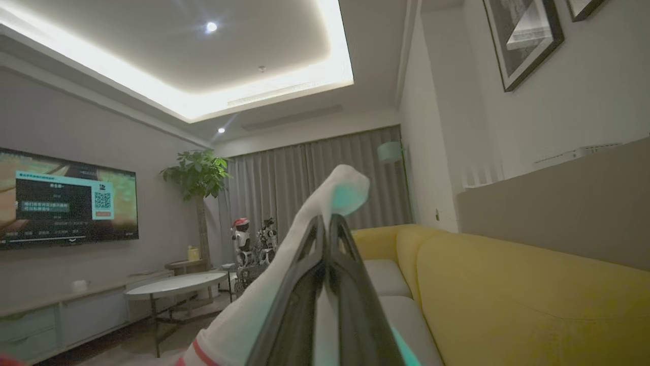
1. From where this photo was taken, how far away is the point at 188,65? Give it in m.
~2.57 m.
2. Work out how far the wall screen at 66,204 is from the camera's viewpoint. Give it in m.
~1.98 m.
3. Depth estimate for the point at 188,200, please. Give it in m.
~3.48 m.
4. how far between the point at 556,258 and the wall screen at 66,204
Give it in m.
~3.00 m.
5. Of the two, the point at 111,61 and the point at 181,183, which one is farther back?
The point at 181,183.
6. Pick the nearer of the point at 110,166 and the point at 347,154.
The point at 110,166.
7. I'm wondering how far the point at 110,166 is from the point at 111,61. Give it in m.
~1.03 m.
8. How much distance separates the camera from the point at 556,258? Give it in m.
~0.50 m.
